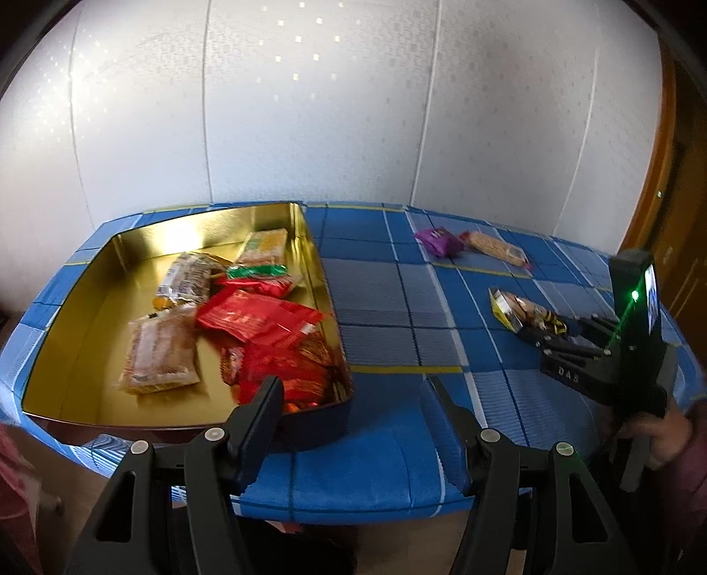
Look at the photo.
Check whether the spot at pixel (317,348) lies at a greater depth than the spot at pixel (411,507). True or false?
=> True.
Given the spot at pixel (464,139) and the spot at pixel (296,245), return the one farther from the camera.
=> spot at pixel (464,139)
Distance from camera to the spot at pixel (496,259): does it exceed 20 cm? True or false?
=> True.
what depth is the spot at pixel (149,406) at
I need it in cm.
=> 16.1
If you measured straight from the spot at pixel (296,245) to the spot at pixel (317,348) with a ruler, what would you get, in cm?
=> 17.4
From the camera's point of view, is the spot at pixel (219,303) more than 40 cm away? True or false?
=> False.
